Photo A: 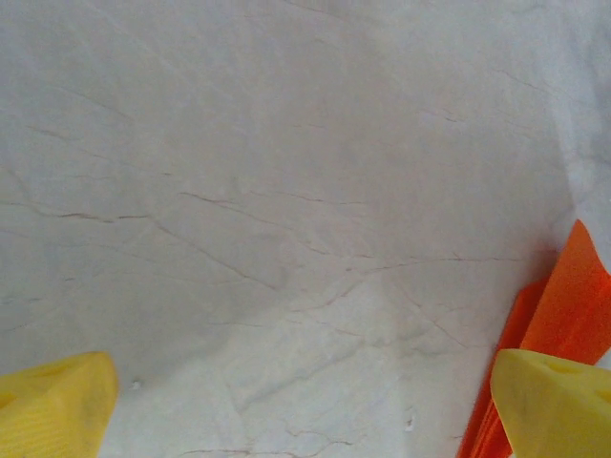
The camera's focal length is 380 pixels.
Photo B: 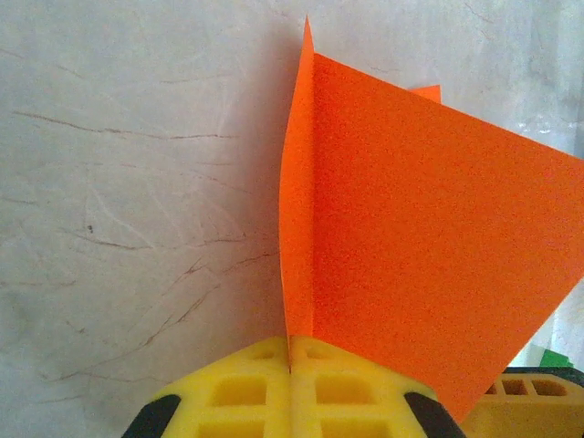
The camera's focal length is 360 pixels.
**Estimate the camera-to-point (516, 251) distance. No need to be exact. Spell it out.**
Four inches.

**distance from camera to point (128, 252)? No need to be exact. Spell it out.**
Three inches.

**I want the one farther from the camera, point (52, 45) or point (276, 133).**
Point (276, 133).

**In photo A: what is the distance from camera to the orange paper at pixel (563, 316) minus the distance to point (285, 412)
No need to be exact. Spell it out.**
Four inches.

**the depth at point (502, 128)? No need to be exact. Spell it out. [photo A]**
Nine inches.

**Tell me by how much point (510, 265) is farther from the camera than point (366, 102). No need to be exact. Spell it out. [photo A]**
Two inches.

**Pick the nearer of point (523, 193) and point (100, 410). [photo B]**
Point (100, 410).

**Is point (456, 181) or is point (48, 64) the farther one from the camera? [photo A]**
Point (456, 181).

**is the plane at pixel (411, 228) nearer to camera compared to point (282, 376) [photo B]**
Nope.

